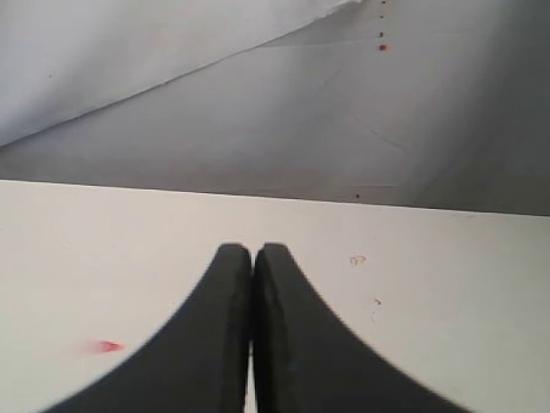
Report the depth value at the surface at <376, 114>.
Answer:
918 millimetres
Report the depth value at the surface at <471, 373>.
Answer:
464 millimetres
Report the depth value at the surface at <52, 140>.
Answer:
972 millimetres
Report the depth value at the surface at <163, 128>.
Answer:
950 millimetres
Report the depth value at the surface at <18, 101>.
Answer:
935 millimetres
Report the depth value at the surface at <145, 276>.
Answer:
554 millimetres
